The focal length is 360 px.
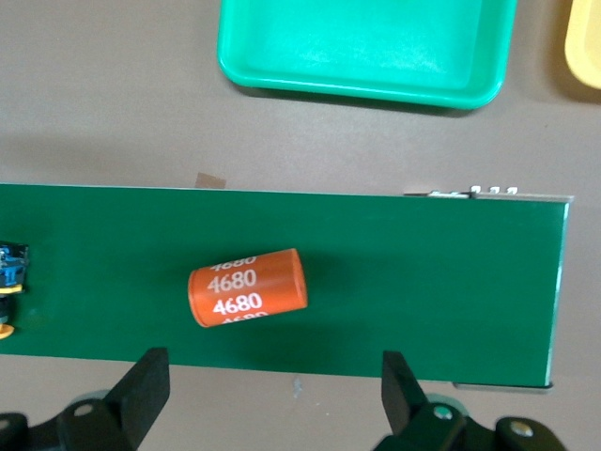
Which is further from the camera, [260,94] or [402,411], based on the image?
[260,94]

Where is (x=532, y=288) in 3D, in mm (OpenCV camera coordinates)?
(182, 49, 286)

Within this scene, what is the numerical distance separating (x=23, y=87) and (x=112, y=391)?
1.250ft

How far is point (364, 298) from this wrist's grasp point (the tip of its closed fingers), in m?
0.140

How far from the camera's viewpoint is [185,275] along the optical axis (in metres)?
0.296

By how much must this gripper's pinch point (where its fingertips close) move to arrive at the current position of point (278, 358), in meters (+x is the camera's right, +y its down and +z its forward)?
(-0.009, 0.048, 0.134)

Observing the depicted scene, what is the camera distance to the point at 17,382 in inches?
15.46

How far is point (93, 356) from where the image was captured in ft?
1.004

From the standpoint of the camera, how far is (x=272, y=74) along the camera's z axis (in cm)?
33.3

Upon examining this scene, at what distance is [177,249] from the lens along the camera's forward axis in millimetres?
294

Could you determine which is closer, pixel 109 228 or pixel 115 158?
pixel 109 228

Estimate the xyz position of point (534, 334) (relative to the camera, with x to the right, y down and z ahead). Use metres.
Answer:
(0.186, 0.086, 0.290)

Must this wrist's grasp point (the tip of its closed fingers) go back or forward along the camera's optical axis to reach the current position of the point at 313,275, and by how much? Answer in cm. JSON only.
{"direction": "forward", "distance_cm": 12.7}

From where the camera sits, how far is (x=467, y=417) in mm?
104

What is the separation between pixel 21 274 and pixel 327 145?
0.946 feet

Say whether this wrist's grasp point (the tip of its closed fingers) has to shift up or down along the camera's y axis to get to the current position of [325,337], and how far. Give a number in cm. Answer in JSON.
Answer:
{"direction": "down", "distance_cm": 3.0}

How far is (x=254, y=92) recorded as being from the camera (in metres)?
0.348

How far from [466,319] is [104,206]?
0.306 meters

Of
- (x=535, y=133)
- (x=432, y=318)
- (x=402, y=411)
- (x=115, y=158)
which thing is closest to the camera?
(x=402, y=411)

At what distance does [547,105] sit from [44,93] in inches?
19.17

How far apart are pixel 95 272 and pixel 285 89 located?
0.226m

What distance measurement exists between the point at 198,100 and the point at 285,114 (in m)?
0.086

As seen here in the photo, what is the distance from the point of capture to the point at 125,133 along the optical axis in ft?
1.180

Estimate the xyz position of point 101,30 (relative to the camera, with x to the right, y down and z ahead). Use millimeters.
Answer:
(-196, -192, 351)

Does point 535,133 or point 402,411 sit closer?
point 402,411

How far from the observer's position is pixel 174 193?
11.41 inches

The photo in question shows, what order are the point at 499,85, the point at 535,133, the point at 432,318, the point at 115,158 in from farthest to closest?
the point at 115,158, the point at 535,133, the point at 499,85, the point at 432,318
